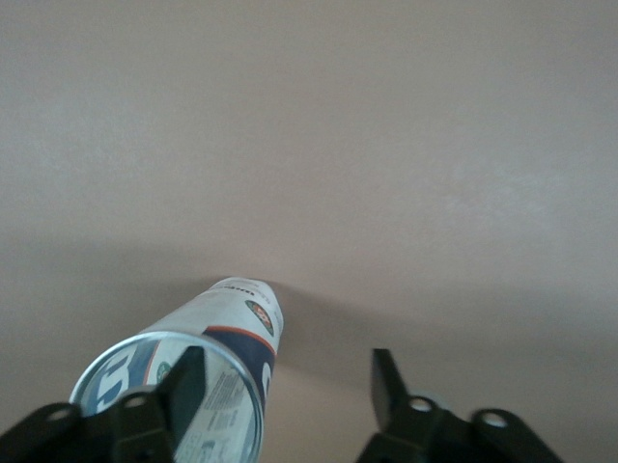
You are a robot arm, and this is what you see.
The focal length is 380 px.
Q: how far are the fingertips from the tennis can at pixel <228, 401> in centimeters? 3.8 cm
